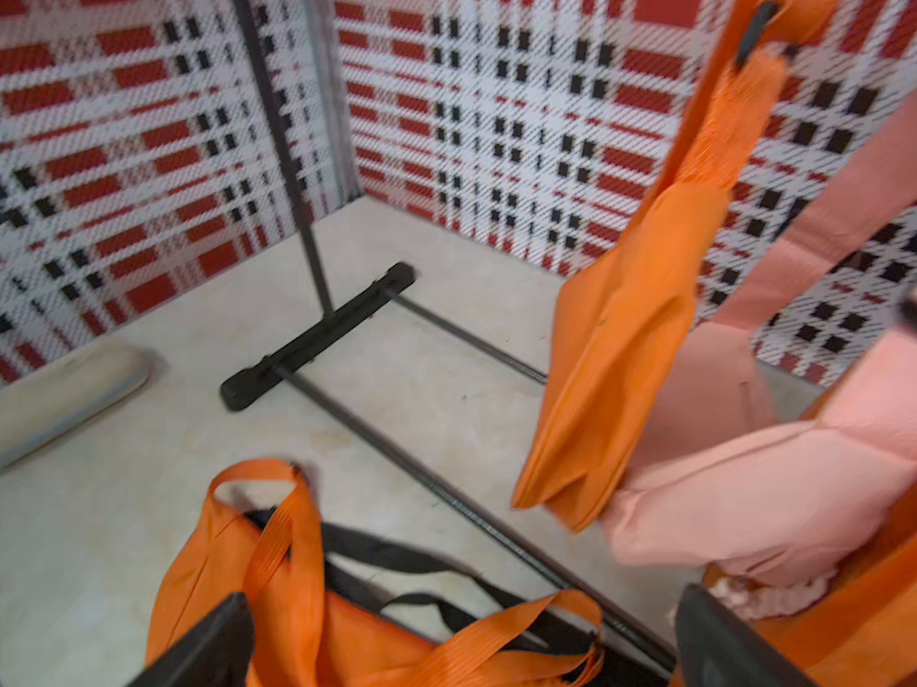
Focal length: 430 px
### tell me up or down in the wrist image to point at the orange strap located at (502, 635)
down

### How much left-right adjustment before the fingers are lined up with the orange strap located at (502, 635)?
3.4 centimeters right

